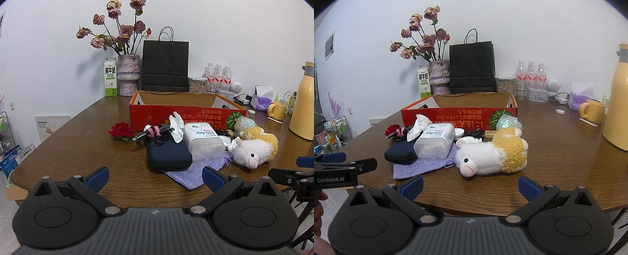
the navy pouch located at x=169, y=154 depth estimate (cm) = 23.2
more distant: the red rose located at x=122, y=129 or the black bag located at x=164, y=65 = black bag
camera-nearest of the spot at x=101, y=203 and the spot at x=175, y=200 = spot at x=101, y=203
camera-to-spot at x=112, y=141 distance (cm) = 32.5
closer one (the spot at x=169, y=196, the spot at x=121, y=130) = spot at x=169, y=196
